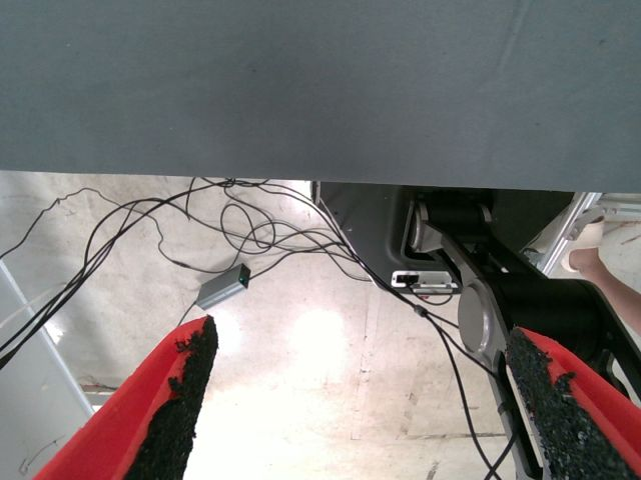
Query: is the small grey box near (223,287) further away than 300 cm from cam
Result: Nope.
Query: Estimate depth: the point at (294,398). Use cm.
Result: 201.6 cm.
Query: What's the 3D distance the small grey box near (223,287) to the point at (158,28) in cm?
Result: 127.3 cm.
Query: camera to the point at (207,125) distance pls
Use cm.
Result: 20.8 cm.
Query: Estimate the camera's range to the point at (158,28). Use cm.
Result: 18.0 cm.
